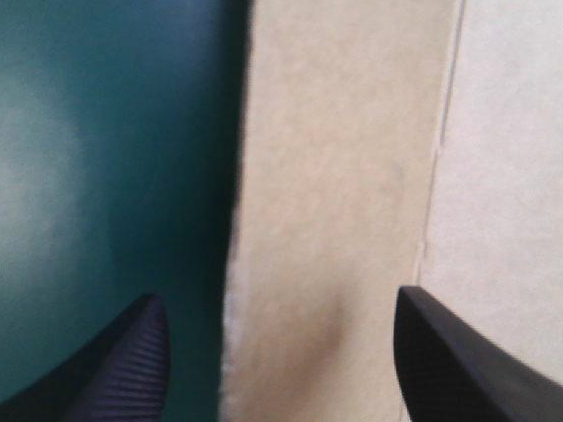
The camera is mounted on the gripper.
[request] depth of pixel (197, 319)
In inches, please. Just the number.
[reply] 7
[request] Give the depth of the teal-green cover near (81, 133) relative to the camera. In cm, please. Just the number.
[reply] 15
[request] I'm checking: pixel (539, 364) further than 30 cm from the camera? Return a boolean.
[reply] False
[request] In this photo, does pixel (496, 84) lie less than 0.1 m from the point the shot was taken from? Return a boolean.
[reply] False
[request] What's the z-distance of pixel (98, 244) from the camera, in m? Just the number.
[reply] 0.16
